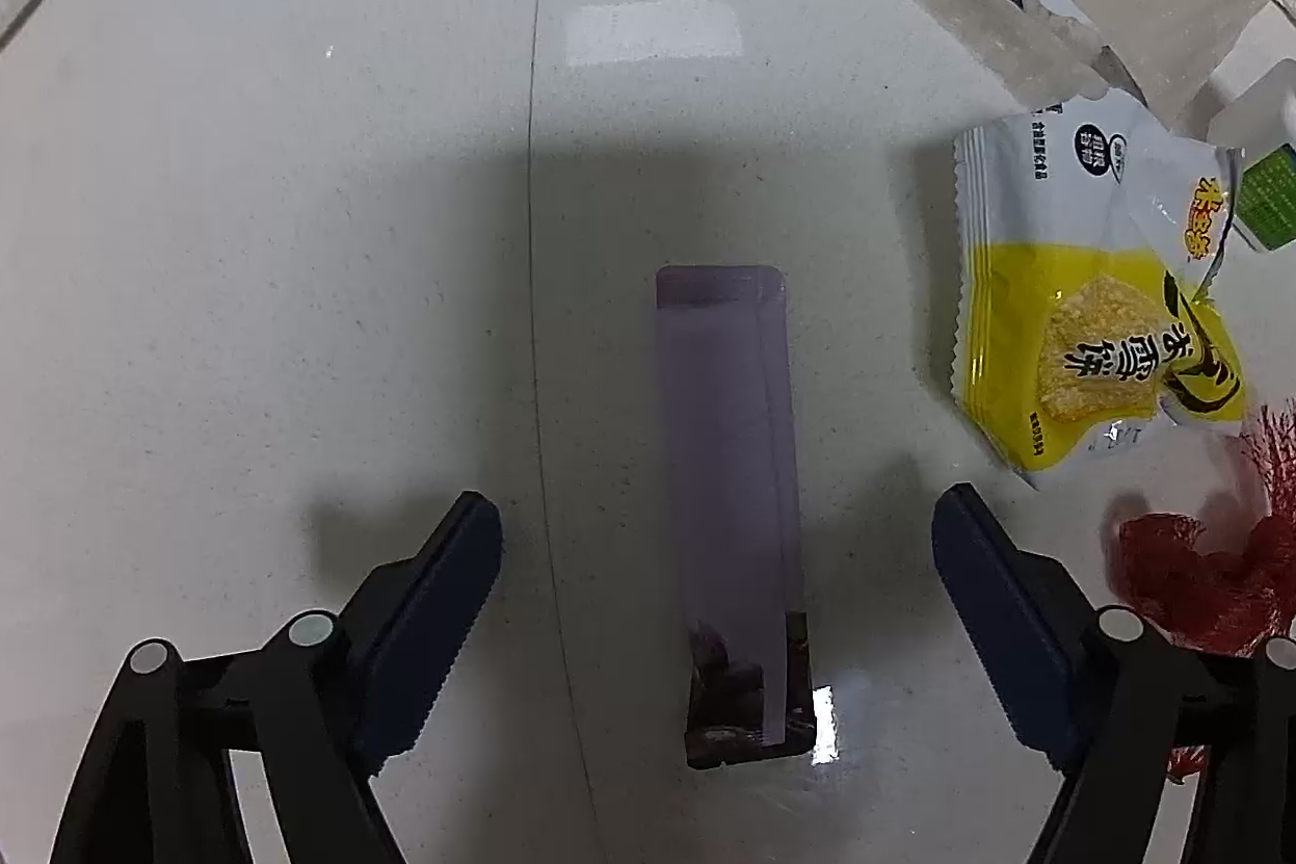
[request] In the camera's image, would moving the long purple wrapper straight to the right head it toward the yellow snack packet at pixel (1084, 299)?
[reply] yes
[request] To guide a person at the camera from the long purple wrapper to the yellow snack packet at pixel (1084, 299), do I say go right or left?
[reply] right
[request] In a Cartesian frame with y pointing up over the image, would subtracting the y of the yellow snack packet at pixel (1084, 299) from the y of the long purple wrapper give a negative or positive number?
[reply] negative
